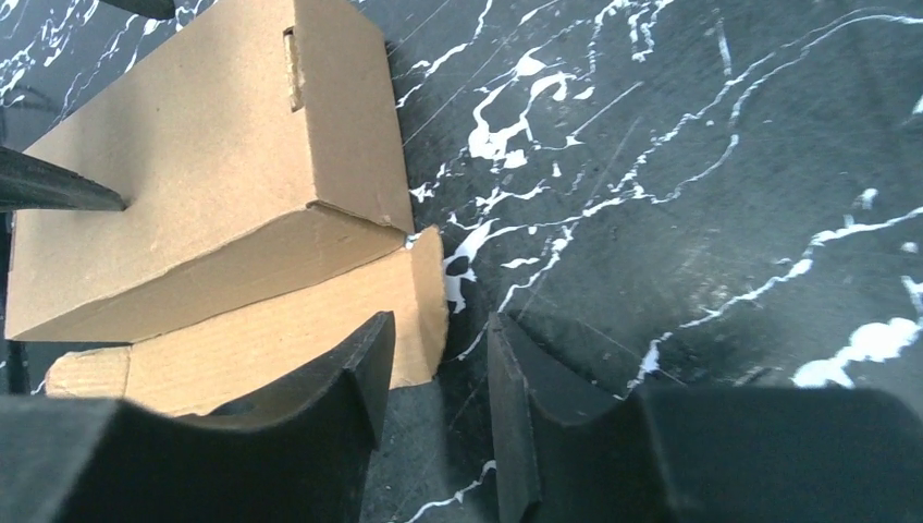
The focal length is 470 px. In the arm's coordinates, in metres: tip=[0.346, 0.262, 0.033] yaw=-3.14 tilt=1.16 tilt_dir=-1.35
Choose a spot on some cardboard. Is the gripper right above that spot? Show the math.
Cardboard: at (238, 135)
Going straight down, the gripper lands at: (457, 326)
Error right in the picture ≈ -0.050 m
Error up in the picture ≈ 0.057 m
Picture right, in the arm's axes = (cos(yaw), sin(yaw)) = (cos(-3.14), sin(-3.14)) = (-1.000, -0.002)
Picture up, in the arm's axes = (-sin(yaw), cos(yaw)) = (0.002, -1.000)
Move = error right × picture right + error up × picture up = -0.050 × (-1.000, -0.002) + 0.057 × (0.002, -1.000) = (0.050, -0.057) m
Goal = tip + move = (0.346, 0.262) + (0.050, -0.057) = (0.396, 0.205) m
Distance to move = √(0.050² + (-0.057)²) = 0.076 m
Lined up (within 0.02 m)? 0.076 ≥ 0.02, so no
